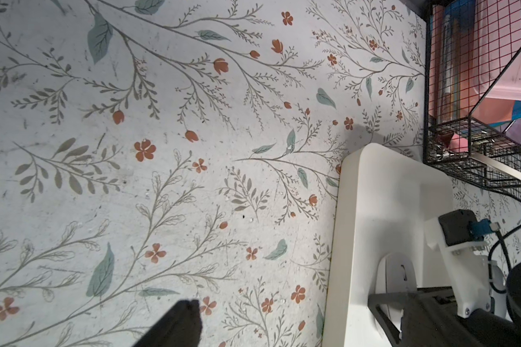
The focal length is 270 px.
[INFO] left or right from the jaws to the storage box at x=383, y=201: Right
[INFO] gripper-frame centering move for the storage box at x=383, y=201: 4.4 inches right, then 5.0 inches down
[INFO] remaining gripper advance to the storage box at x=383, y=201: 9.5 inches
